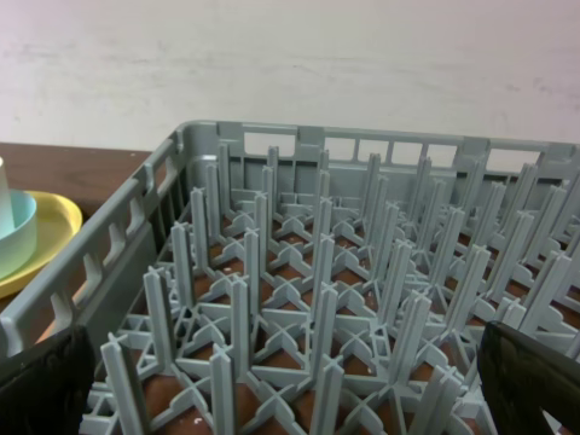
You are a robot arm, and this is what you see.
Q1. Could you figure out which of the spot at 57,61 and the spot at 334,167 is farther away? Answer in JSON.
A1. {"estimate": "spot at 57,61"}

Q2. Checking: how far is the spot at 81,377 from my camera right now (centimetres)? Answer in JSON.
A2. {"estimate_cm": 8.9}

Q3. The spot at 372,286 and the spot at 158,23: how much farther off is the second one (centimetres)? Answer in JSON.
A3. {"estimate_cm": 17.6}

Q4. How far away does the spot at 475,352 sit from the point where this was shot (centimetres)? Answer in JSON.
A4. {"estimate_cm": 29.6}

Q5. From where this photo was taken, how far away is the spot at 537,271 (centimetres)? Answer in JSON.
A5. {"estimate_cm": 39.3}

